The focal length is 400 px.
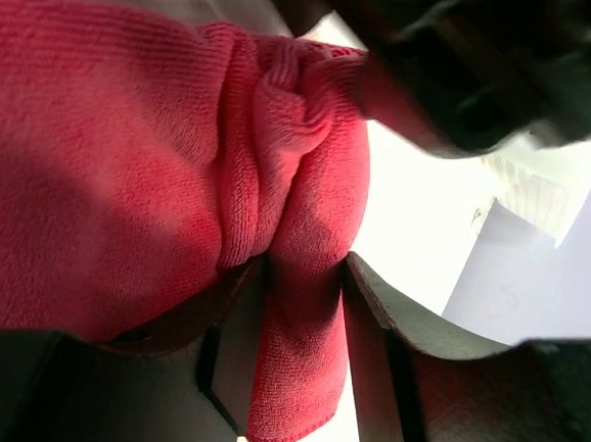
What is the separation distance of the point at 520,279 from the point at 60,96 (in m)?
0.690

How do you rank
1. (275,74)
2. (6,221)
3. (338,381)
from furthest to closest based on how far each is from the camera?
1. (338,381)
2. (275,74)
3. (6,221)

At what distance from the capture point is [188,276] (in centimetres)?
10.8

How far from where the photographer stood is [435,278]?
1.483 feet

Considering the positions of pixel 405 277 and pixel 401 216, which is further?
pixel 405 277

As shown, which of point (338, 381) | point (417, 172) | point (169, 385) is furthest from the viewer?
point (417, 172)

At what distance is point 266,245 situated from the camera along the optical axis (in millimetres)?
126

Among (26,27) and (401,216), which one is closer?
(26,27)

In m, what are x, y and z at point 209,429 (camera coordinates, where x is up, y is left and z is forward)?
(-0.039, 0.016, 0.075)

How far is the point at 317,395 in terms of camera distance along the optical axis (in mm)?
150

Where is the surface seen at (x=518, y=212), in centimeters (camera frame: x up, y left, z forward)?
(1.2, -32.1, 56.6)

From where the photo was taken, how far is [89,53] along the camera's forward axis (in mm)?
76

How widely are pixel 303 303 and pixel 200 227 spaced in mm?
47

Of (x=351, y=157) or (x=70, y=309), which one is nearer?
(x=70, y=309)

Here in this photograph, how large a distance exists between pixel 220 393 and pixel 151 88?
0.065 m

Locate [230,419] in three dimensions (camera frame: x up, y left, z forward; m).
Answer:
(-0.046, 0.015, 0.093)

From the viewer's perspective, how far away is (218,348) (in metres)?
0.078

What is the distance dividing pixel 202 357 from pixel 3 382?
0.129 ft

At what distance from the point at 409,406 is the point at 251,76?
8.5 cm

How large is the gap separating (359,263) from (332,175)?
0.119 ft

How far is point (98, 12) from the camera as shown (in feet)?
0.259

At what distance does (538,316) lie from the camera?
1.954 feet

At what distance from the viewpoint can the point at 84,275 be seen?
0.087 metres
